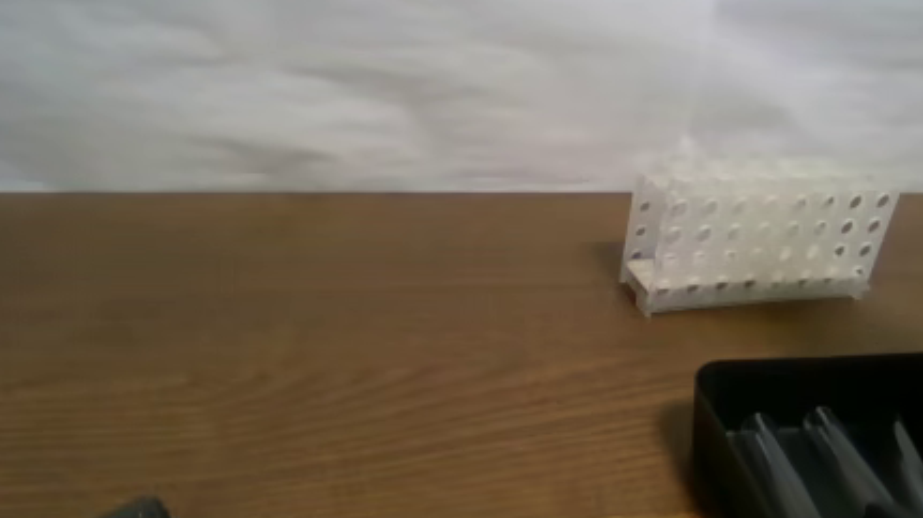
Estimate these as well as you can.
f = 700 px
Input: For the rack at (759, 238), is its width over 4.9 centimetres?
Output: yes
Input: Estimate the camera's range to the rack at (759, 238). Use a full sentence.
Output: Along the camera's viewing axis, the rack at (759, 238) is 476 millimetres out.
